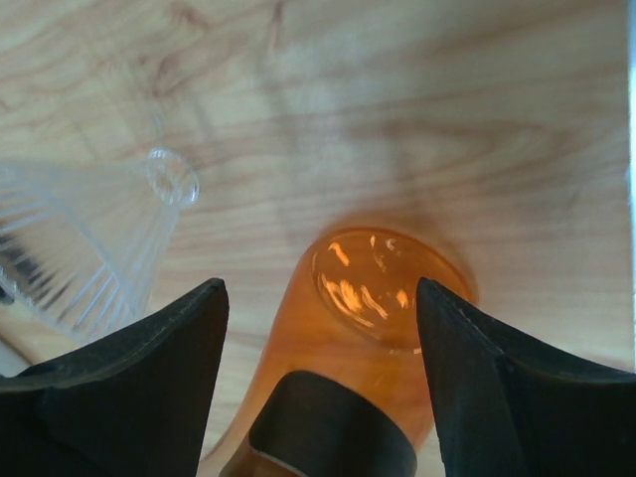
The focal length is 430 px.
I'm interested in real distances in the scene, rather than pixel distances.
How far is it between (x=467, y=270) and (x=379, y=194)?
5.1 centimetres

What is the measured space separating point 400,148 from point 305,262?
0.07m

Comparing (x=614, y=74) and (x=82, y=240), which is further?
(x=82, y=240)

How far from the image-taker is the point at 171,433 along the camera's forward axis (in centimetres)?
9.6

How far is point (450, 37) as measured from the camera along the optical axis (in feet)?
0.43

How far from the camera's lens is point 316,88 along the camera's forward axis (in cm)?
16.2

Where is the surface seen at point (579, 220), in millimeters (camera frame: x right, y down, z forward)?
(93, -7, 149)

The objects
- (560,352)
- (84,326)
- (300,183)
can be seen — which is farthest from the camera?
(84,326)

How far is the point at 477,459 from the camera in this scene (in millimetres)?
89

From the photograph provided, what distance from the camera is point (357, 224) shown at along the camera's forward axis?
19.4 cm

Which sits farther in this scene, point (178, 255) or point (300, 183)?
point (178, 255)

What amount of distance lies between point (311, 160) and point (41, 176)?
0.21m

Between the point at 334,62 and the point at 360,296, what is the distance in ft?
0.30

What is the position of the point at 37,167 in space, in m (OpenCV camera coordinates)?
(-0.182, -0.046, 0.277)

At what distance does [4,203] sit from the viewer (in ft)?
1.06

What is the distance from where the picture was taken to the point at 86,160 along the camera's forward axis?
25.0 centimetres

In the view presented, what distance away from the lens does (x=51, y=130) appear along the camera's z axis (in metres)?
0.25

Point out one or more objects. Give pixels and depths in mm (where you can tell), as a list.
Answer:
- dripper [65, 238]: 318 mm
- orange glass [372, 277]
